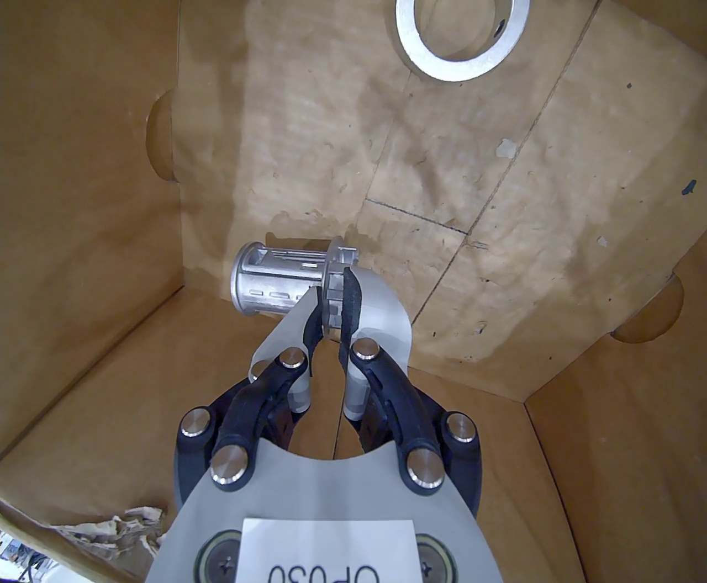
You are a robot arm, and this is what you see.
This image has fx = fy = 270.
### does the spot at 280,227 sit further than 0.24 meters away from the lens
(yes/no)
yes

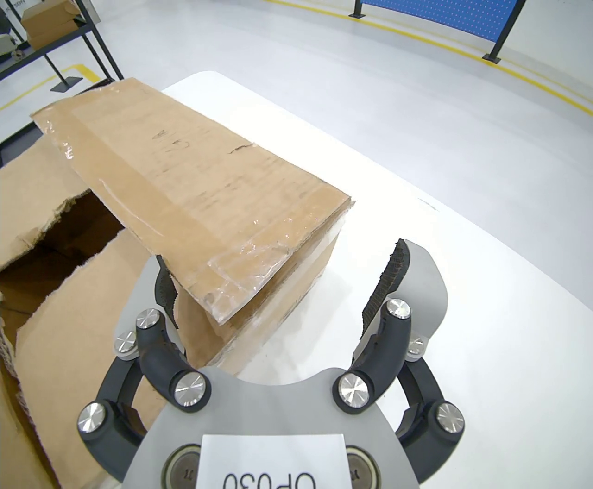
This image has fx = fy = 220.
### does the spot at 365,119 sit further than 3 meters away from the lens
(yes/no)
no

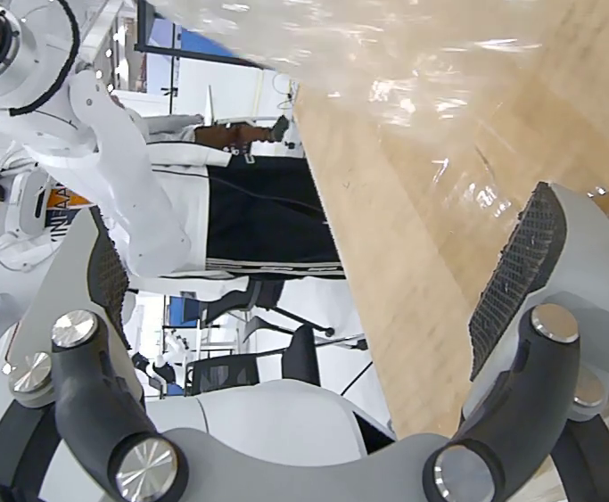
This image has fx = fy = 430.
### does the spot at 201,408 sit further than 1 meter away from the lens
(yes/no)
no

